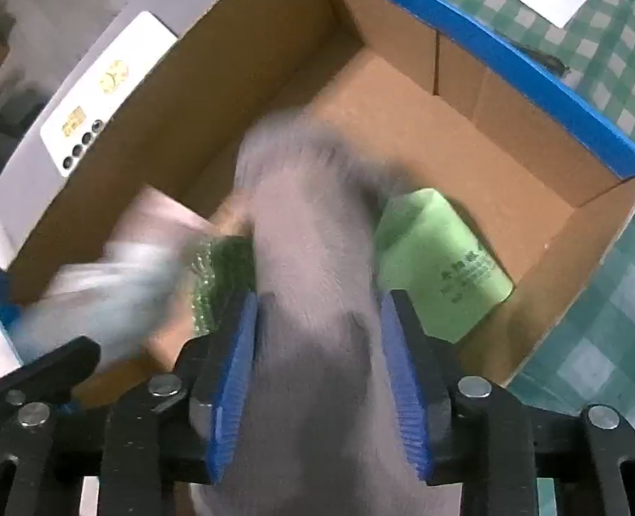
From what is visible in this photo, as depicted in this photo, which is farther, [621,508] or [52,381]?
[52,381]

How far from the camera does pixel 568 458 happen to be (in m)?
0.07

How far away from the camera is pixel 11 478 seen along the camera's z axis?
5.8cm

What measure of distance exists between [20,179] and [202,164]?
22.1 centimetres

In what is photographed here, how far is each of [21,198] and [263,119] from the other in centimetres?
26.4

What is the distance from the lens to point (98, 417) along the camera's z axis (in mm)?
78

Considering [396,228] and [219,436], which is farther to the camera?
[396,228]

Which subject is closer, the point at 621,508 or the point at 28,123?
the point at 621,508

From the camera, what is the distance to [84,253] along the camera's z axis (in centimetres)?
27.9

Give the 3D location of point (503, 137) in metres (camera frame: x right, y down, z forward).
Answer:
(0.118, -0.073, 0.254)

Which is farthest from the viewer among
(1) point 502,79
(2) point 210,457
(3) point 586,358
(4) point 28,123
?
(4) point 28,123

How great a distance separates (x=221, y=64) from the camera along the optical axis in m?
0.25

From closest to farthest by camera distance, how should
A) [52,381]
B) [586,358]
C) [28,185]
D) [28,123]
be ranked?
1. [52,381]
2. [586,358]
3. [28,185]
4. [28,123]

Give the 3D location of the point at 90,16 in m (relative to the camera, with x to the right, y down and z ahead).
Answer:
(-0.841, -0.852, 1.278)

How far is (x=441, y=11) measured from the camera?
0.18m

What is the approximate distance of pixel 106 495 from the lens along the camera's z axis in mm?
54

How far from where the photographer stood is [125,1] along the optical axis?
1239mm

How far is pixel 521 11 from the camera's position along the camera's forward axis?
23.87 inches

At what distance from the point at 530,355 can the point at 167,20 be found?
384 mm

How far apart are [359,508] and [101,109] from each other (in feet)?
1.21

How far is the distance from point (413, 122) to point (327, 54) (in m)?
0.09

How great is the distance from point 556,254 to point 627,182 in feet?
0.21

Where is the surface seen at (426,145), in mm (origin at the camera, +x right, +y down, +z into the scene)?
(74, -75, 285)
